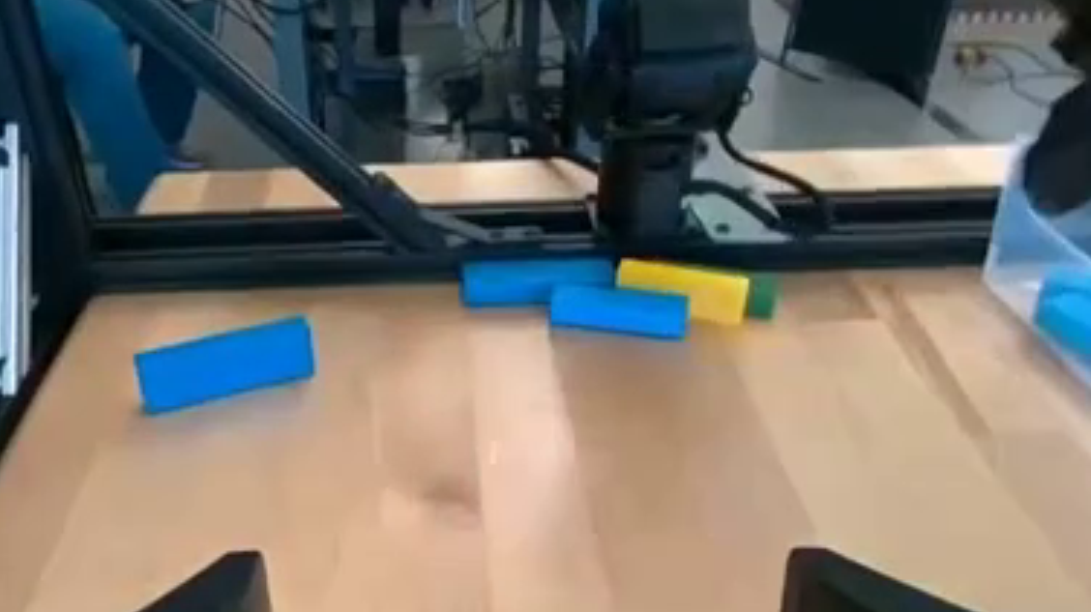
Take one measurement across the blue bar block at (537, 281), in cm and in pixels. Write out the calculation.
Actual size: about 8.9 cm
Opposite edges: (462, 286), (612, 278)
Size in pixels = sqrt((612 - 462)^2 + (286 - 278)^2) = 150 px
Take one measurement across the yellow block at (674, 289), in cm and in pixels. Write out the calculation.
Actual size: about 7.1 cm
Opposite edges: (619, 281), (746, 301)
Size in pixels = sqrt((746 - 619)^2 + (301 - 281)^2) = 129 px
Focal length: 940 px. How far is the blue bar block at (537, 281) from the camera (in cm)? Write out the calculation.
Distance = focal length * actual size / size in pixels = 940 * 8.9 / 150 = 55.8 cm
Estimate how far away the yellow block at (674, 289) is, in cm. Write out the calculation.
Distance = focal length * actual size / size in pixels = 940 * 7.1 / 129 = 51.7 cm
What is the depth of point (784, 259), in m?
0.578
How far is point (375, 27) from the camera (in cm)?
303.9
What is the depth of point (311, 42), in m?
1.838
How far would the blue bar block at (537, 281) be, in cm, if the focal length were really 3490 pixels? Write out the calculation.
Distance = focal length * actual size / size in pixels = 3490 * 8.9 / 150 = 207.1 cm
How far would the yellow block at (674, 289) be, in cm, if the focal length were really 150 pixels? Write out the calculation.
Distance = focal length * actual size / size in pixels = 150 * 7.1 / 129 = 8.3 cm
